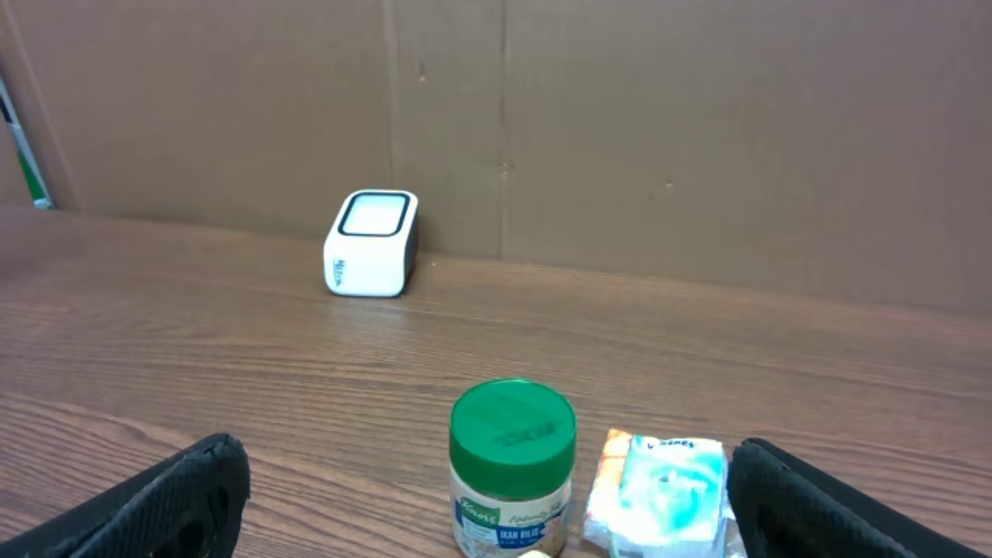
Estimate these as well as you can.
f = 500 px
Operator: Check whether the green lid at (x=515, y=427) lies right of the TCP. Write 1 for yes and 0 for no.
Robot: 1
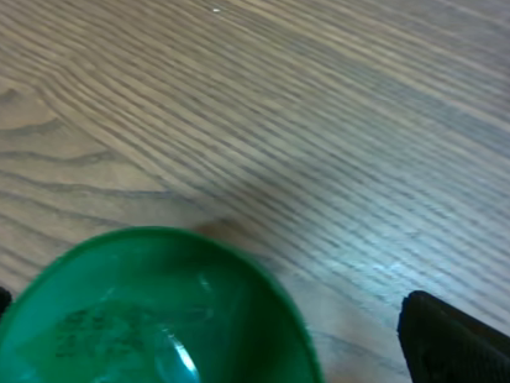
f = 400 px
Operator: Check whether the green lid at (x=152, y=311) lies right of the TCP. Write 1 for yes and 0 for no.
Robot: 0
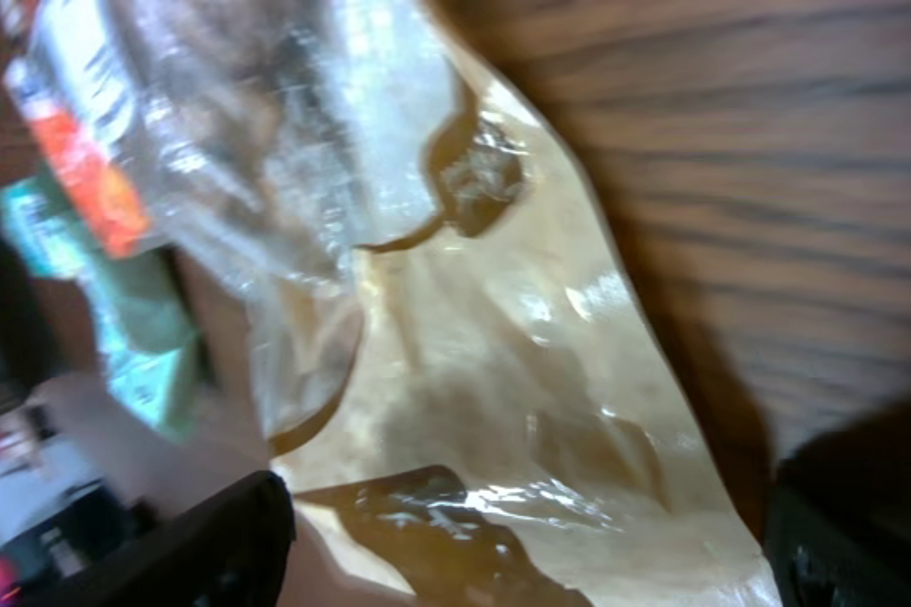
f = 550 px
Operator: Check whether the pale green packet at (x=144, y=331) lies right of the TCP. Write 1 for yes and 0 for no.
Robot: 0
